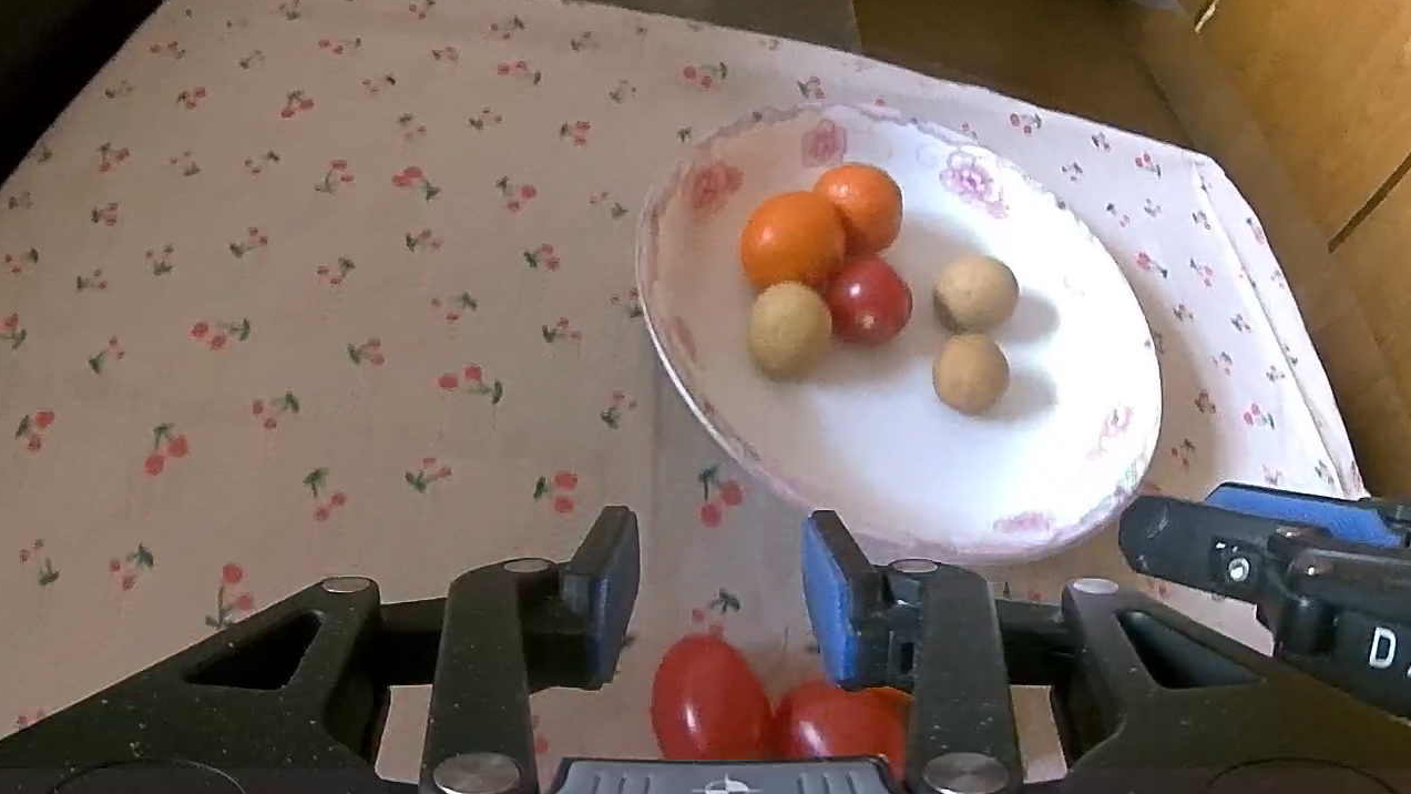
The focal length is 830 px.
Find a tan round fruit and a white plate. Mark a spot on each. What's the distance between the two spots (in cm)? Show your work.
Tan round fruit: pixel (793, 322), depth ≈ 25.0 cm
White plate: pixel (860, 441), depth ≈ 25.7 cm
Gap across the image ≈ 4.3 cm
Depth gap = 25.7 - 25.0 = 0.7 cm
Distance = √(gap across the image² + depth gap²) = √(4.3² + 0.7²) = 4.4 cm
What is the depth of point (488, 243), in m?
0.273
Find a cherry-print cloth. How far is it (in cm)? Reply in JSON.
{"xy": [299, 306], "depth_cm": 23.6}
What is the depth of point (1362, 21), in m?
0.681
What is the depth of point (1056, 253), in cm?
31.0
